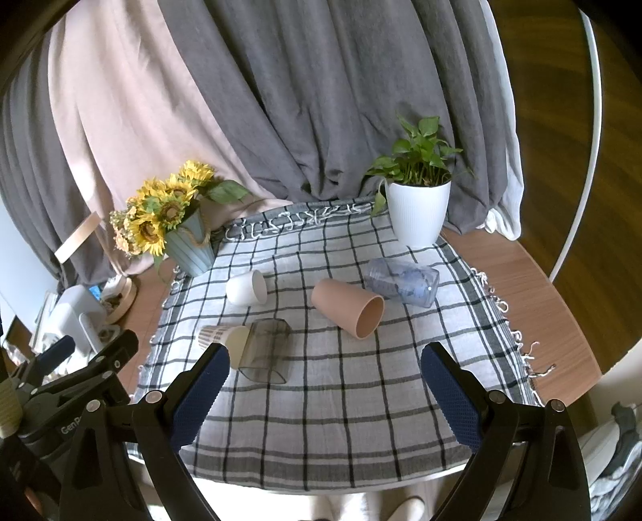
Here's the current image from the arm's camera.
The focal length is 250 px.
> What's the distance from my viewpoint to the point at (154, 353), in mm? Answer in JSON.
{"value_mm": 432}
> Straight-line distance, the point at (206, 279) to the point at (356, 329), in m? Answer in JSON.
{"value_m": 0.421}
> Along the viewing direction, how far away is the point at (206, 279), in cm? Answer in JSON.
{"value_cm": 58.3}
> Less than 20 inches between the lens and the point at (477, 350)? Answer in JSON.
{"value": true}
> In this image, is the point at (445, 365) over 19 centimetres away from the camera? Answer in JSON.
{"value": false}
